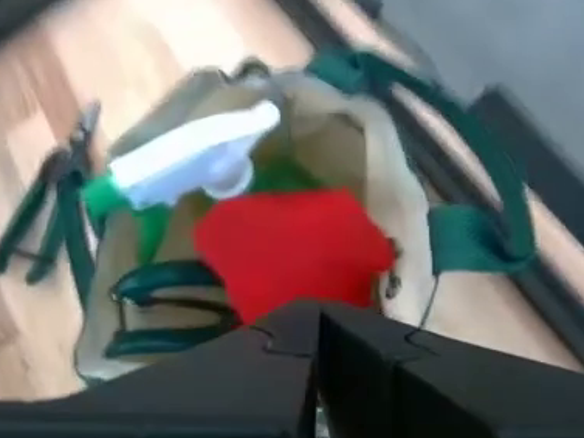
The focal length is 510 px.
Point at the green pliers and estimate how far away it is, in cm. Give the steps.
Pixel: (67, 167)
Edge pixels: (38, 280), (90, 105)
Size in the image = √((90 − 38)² + (280 − 105)²) = 183 px
Actual size ≈ 15.9 cm
Distance from the camera = focal length × actual size / size in the image = 510 × 15.9 / 183 = 44.3 cm
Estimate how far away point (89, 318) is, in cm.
24.4
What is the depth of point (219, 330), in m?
0.261
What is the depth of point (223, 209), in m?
0.221
